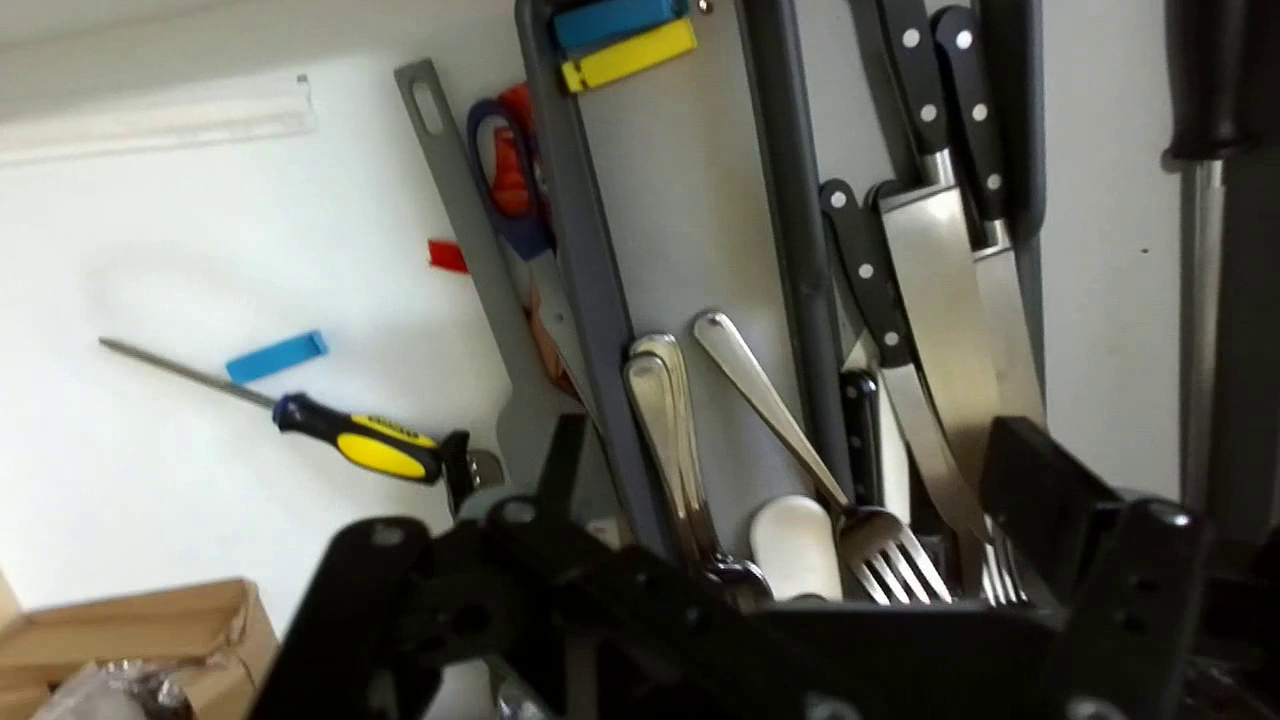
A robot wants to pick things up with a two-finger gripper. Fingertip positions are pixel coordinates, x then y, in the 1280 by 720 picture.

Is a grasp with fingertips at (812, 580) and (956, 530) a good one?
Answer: Yes

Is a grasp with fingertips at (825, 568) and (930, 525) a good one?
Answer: Yes

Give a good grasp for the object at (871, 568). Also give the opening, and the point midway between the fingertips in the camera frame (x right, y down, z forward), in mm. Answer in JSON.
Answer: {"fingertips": [[817, 575], [946, 530]], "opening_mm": 77, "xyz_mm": [137, 110, 426]}

